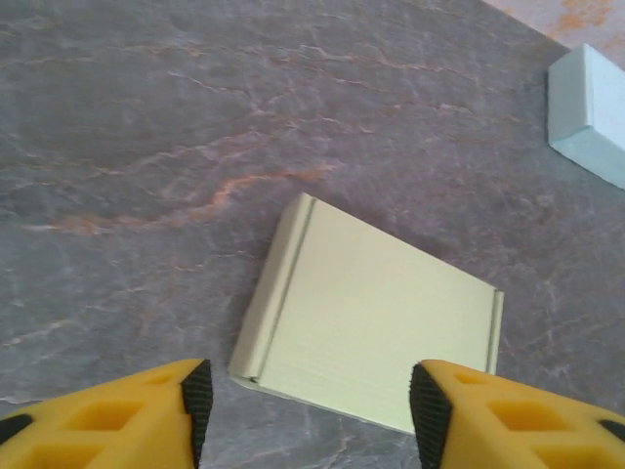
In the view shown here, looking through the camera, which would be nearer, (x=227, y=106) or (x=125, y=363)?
(x=125, y=363)

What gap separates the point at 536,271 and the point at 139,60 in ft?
1.16

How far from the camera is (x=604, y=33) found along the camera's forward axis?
44.1 cm

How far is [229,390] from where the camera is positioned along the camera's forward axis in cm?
20.9

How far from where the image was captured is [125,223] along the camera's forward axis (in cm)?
20.7

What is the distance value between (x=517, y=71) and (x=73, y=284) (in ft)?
1.45

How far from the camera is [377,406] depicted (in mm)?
198

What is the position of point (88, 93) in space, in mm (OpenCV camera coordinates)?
(-124, -80, 215)

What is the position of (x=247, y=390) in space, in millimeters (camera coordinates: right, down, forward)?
(-34, 86, 213)

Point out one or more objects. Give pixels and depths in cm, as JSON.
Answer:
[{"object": "light blue box", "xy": [591, 112], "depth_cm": 36.2}]

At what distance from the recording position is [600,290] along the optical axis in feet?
1.22

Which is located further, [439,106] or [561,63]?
[561,63]

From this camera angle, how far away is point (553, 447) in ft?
0.19

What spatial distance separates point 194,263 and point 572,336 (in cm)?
33.2

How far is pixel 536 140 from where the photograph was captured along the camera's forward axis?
0.39m

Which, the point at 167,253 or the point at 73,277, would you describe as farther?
the point at 167,253

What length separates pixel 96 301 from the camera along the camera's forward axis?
193 millimetres

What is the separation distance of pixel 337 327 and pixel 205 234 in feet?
0.30
